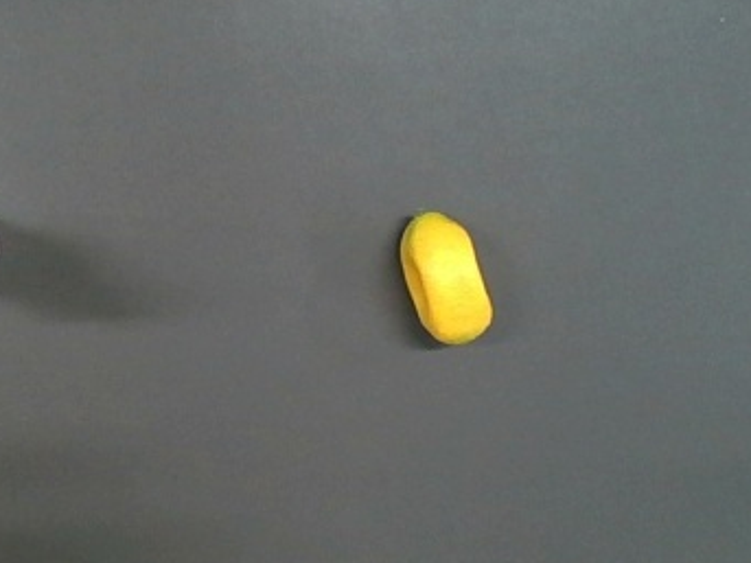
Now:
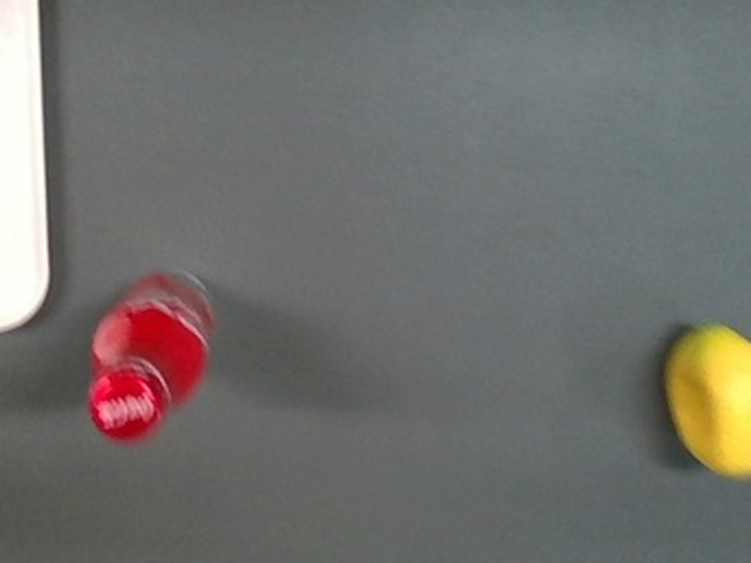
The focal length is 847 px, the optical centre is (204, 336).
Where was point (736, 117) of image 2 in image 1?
[427, 30]
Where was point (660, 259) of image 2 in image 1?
[379, 161]
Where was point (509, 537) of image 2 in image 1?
[283, 422]
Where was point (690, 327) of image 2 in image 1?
[412, 217]
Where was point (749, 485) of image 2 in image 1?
[491, 356]
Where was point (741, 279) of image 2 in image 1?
[454, 172]
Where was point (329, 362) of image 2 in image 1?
[102, 277]
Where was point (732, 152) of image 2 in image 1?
[428, 61]
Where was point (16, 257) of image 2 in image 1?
out of view
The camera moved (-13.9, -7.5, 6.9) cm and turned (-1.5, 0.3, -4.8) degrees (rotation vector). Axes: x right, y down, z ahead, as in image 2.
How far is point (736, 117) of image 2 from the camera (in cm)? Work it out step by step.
Same point in image 1: (427, 30)
Lens distortion: small
Corrected for the turn = (427, 30) rotated by (1.5, -0.3, 4.8) degrees = (450, 25)
Parallax in x = 450 - 736 = -286 px
Pixels from centre = 450 - 204 = 246 px
Depth = (focal length * move right - pixels from centre * move ahead) / parallax = (847 * (-13.9) - 246 * 6.9) / (-286) = (-11773.3 - 1697.4) / (-286) = -13470.7 / (-286) = 47.1 cm
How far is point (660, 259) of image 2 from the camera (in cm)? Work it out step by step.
Same point in image 1: (379, 161)
Lens distortion: small
Corrected for the turn = (379, 161) rotated by (1.5, -0.3, 4.8) degrees = (390, 153)
Parallax in x = 390 - 660 = -270 px
Pixels from centre = 390 - 204 = 186 px
Depth = (focal length * move right - pixels from centre * move ahead) / parallax = (847 * (-13.9) - 186 * 6.9) / (-270) = (-11773.3 - 1283.4) / (-270) = -13056.7 / (-270) = 48.4 cm
